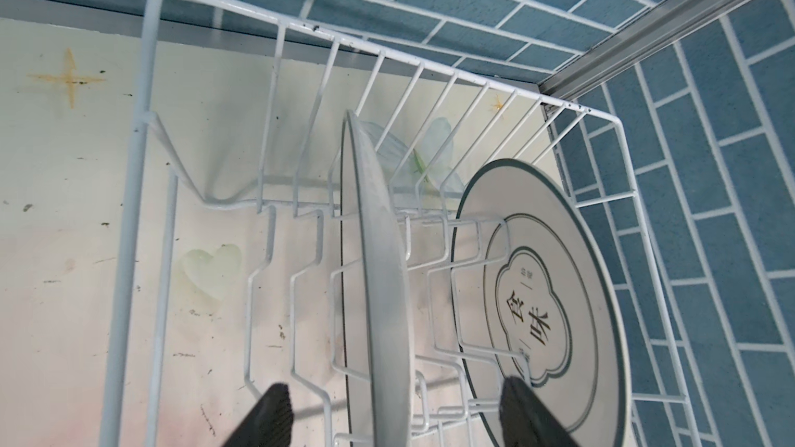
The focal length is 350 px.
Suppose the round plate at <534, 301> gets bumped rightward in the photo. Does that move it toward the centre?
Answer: no
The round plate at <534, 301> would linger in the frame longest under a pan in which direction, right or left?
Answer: right
